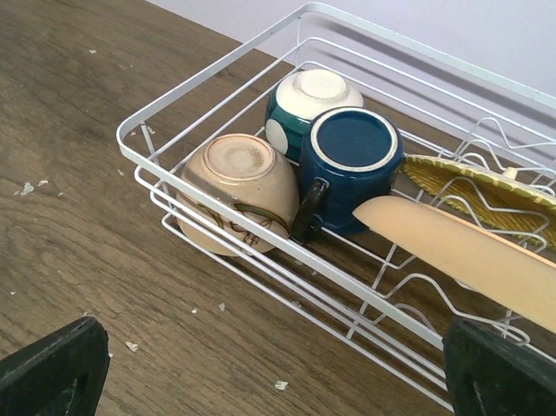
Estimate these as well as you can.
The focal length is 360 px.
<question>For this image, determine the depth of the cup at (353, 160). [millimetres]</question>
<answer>About 283 millimetres.</answer>
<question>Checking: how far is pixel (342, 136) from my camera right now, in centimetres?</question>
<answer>About 29.8 centimetres.</answer>
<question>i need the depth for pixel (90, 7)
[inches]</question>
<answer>About 22.2 inches.</answer>
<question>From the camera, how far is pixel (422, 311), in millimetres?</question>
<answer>About 324 millimetres.</answer>
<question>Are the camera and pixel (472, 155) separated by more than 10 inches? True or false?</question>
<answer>True.</answer>
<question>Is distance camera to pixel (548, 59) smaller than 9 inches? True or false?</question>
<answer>False.</answer>
